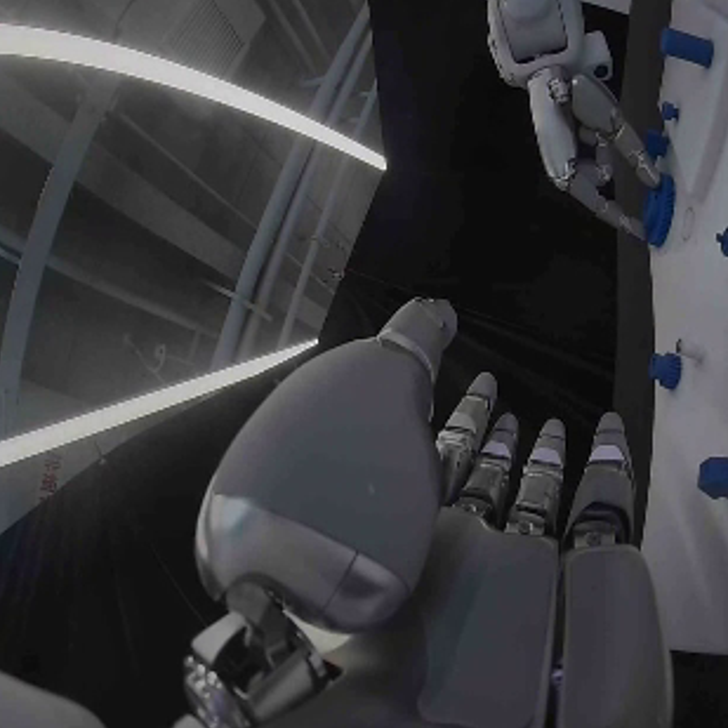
**depth of the gear located at (658, 210)
1. 0.19 m
2. 0.04 m
3. 0.09 m
4. 0.41 m**
1

**How far does the spot at pixel (206, 163) sit from the gear located at (658, 210)?
1. 1.06 m
2. 2.42 m
3. 0.70 m
4. 1.60 m**
2

**the depth at the spot at pixel (257, 29)?
1. 1.75 m
2. 7.00 m
3. 0.88 m
4. 3.50 m**
1

**is the spot at pixel (670, 378) closer than 0.065 m to the camera
1. No
2. Yes**
1

**Looking from the camera, how much further away is the spot at pixel (206, 163) than the spot at pixel (128, 168)?
1. 0.32 m
2. 0.15 m**
1

**how far away is the spot at pixel (224, 210) from the spot at pixel (453, 118)
1. 0.69 m
2. 1.07 m
3. 1.67 m**
3

**What's the z-distance of the spot at pixel (453, 118) from the camera?
1. 2.68 m
2. 1.26 m**
2

**Measure the straight-line distance from the spot at pixel (670, 378) to the spot at pixel (175, 71).
1. 0.37 m
2. 0.81 m
3. 1.77 m
4. 3.85 m**
3

